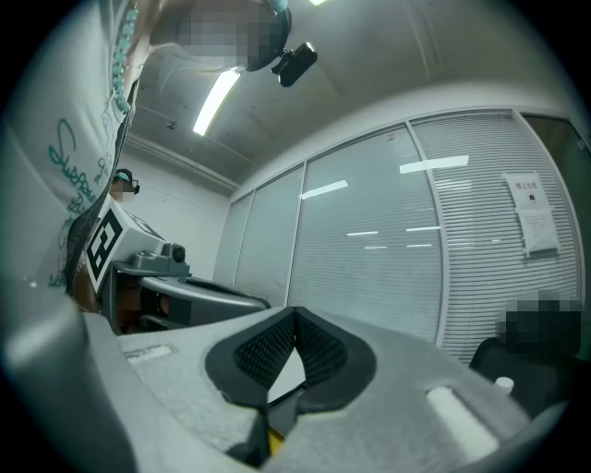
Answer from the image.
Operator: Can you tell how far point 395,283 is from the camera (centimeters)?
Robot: 70.0 centimeters
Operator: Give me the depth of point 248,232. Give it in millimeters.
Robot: 2120 millimeters
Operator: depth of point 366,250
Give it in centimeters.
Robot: 88.5 centimeters
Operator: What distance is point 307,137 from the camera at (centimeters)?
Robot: 181.5 centimeters
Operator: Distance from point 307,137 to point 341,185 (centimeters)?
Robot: 123.1 centimeters
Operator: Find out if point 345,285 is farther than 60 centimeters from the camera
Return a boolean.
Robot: True
